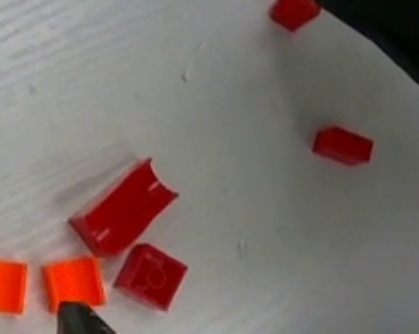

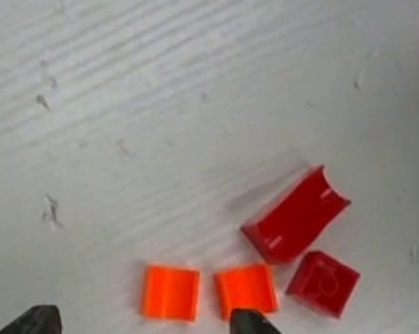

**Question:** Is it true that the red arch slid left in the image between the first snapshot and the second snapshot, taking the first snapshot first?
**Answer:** No

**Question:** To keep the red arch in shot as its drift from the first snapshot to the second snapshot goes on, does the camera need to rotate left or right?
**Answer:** Right

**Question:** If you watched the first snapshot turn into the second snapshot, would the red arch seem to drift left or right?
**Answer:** Right

